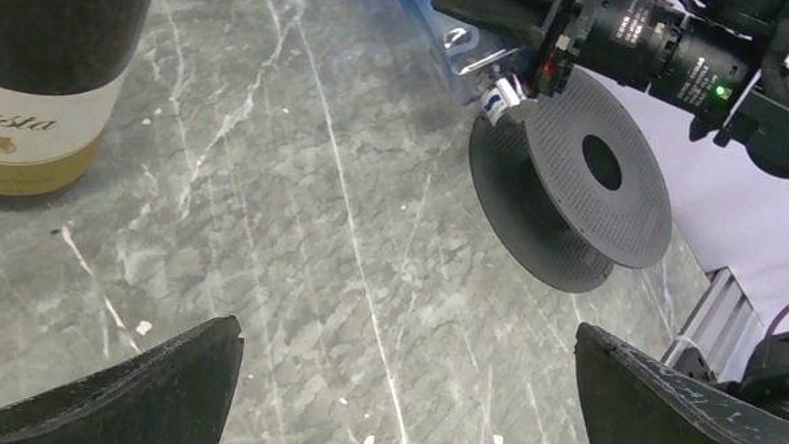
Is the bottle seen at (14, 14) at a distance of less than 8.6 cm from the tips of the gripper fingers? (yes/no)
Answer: no
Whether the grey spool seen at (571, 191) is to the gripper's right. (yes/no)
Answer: yes
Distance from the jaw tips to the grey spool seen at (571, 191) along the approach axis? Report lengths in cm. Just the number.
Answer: 25.4
